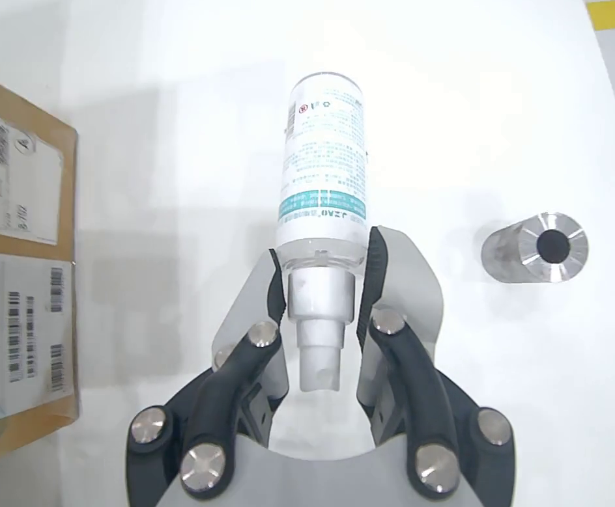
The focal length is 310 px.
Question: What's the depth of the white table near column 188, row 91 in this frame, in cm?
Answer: That's 25.2 cm.

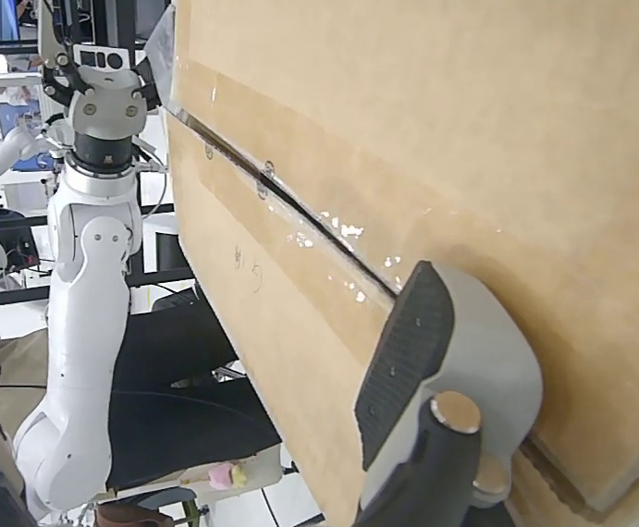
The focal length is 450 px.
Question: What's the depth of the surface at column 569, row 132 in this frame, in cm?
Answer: That's 9.3 cm.

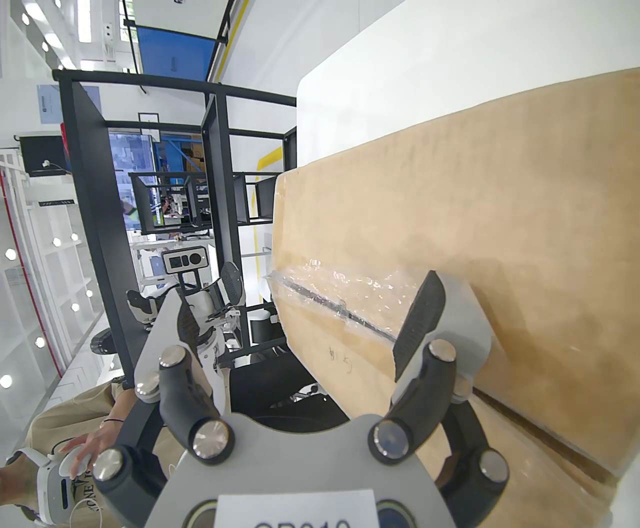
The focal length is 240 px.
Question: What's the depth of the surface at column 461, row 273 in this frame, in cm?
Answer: That's 11.2 cm.

